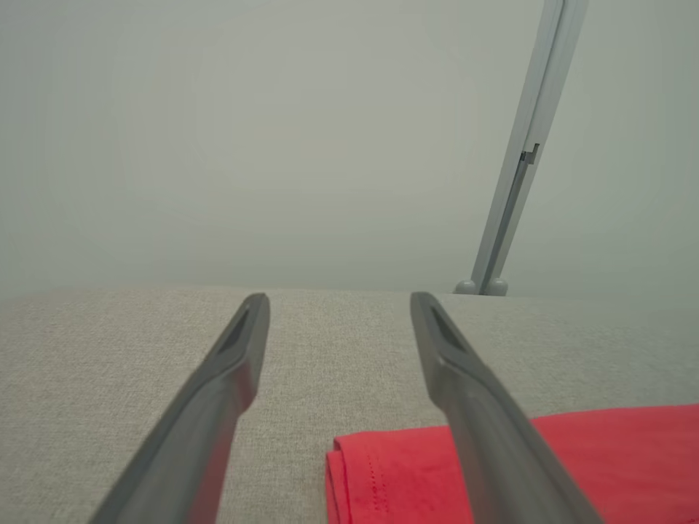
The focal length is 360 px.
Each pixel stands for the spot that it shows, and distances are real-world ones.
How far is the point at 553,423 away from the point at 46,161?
71.9 centimetres

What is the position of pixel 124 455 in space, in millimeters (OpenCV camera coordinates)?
(-121, 104, 182)

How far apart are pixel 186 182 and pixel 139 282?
0.687ft

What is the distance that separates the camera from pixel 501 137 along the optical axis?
0.585 meters

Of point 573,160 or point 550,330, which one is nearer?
point 550,330

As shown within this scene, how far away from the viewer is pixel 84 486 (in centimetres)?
16.4

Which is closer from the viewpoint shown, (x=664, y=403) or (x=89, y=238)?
(x=664, y=403)

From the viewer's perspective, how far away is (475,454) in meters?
0.063

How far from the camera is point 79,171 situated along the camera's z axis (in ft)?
1.784

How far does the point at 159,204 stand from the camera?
57.7cm

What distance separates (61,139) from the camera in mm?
522

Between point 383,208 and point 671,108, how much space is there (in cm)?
51.8

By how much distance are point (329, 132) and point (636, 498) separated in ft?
1.759

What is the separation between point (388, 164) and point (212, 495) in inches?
22.39

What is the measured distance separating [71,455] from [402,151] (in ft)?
1.786

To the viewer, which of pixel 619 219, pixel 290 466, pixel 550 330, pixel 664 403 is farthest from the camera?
pixel 619 219

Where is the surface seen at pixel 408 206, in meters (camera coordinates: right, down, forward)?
(0.103, -0.097, 0.619)

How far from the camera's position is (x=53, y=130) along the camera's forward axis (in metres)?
0.516

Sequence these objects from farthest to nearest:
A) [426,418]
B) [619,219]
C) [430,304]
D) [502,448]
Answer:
[619,219] → [426,418] → [430,304] → [502,448]

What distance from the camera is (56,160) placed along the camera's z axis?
0.533 metres

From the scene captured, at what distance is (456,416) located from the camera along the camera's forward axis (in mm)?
73

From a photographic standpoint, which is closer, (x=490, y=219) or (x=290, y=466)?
(x=290, y=466)

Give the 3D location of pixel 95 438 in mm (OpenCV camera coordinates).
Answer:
(-143, 99, 190)
